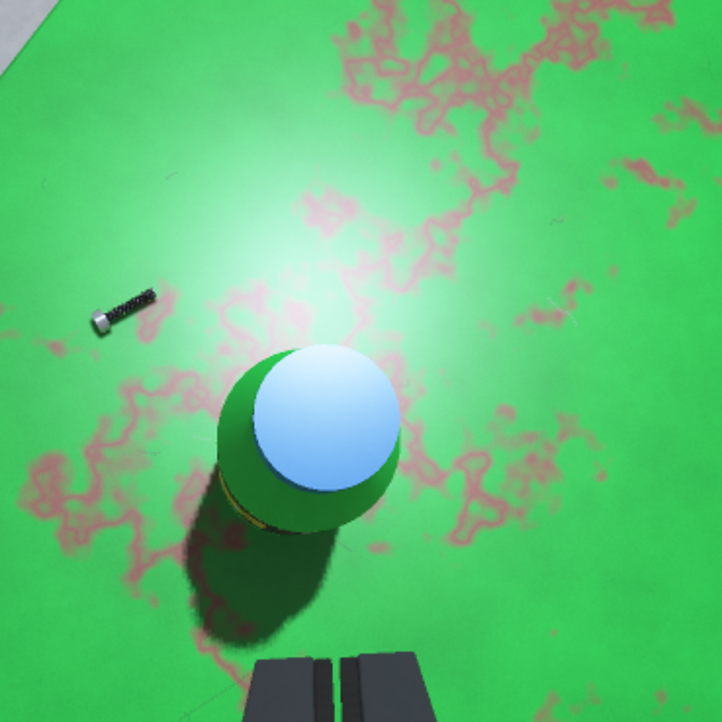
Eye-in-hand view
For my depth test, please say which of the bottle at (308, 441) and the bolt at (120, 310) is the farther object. The bolt is the more distant one.
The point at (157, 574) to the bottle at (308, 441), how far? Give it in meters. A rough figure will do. I'd say 0.14 meters.
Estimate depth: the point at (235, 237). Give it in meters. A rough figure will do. Approximately 0.32 meters.
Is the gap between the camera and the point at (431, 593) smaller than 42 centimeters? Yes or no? Yes.
